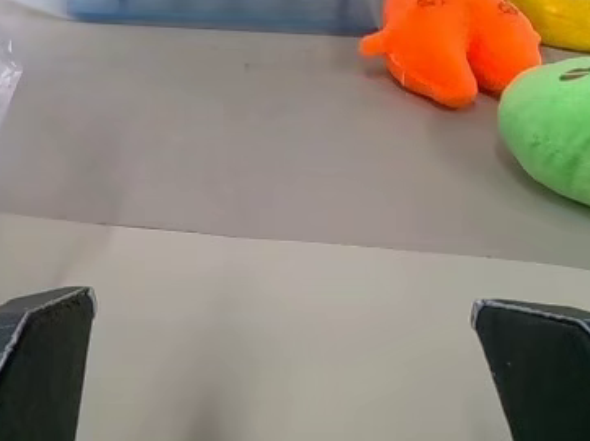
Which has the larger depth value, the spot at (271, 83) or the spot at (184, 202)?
spot at (271, 83)
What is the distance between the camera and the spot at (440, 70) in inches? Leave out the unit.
11.7
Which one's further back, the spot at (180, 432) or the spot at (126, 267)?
spot at (126, 267)
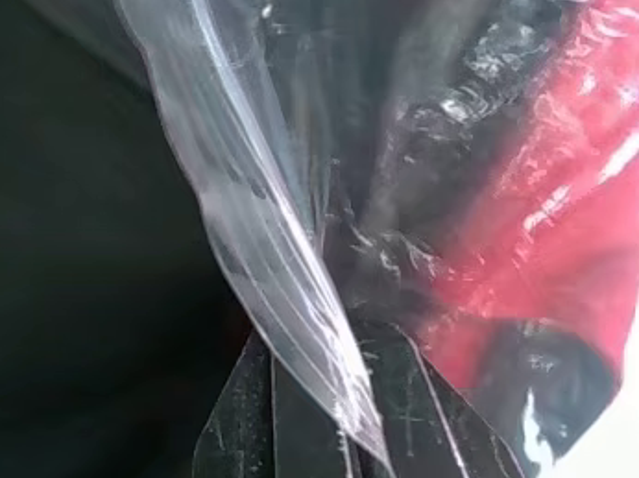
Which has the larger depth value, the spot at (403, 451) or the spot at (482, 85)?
spot at (482, 85)
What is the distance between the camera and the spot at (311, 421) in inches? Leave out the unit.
2.7
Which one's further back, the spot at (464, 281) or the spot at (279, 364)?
spot at (464, 281)
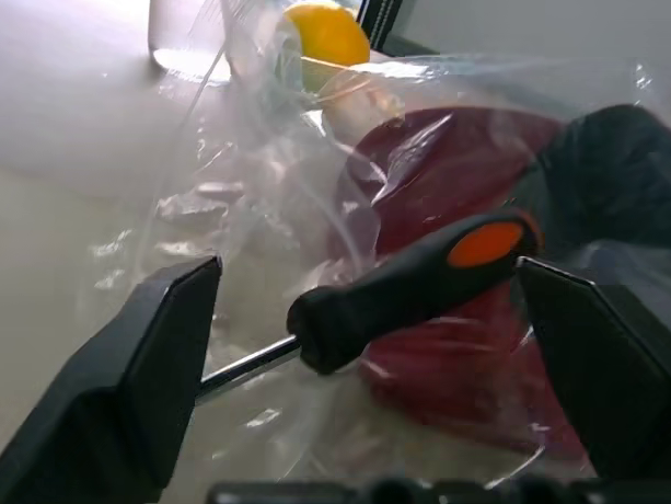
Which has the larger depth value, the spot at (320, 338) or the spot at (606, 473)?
spot at (320, 338)
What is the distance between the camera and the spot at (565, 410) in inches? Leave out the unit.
3.3
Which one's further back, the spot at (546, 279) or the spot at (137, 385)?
spot at (546, 279)
